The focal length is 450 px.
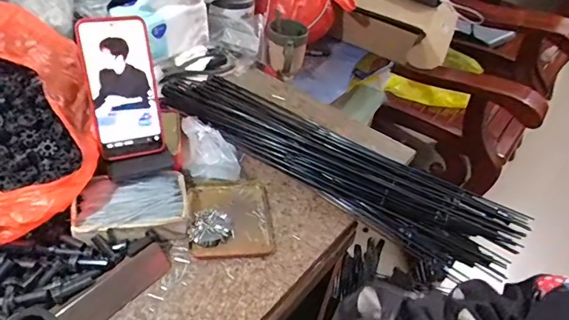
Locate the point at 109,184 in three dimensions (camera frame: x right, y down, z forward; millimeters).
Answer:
(-213, 30, 549)

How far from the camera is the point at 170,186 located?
1.877ft

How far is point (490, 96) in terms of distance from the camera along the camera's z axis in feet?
4.223

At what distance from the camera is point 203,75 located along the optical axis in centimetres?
81.1

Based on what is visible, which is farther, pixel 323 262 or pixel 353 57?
pixel 353 57

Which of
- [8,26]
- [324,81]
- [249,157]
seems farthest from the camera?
[324,81]

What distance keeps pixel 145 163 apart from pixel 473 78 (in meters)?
1.071

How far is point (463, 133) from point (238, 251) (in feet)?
3.994

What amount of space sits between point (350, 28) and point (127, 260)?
768 millimetres

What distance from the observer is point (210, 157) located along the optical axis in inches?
23.90

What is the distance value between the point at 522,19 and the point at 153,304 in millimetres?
1565

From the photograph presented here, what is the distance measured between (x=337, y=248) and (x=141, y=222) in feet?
0.820

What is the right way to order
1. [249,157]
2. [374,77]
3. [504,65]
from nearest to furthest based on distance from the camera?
[249,157]
[374,77]
[504,65]

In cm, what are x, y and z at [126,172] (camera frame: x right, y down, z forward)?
(-19.6, 1.5, 55.9)

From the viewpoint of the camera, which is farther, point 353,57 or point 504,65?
point 504,65

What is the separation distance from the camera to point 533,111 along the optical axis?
4.096 feet

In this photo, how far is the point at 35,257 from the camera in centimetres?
48.2

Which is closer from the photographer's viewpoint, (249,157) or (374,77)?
(249,157)

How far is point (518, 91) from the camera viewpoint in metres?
1.273

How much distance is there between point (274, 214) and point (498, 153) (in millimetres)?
1165

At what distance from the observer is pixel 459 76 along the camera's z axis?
132.1cm

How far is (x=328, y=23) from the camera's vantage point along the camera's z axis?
101.7 cm

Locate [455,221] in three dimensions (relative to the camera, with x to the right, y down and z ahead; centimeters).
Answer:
(21.8, 7.8, 57.7)
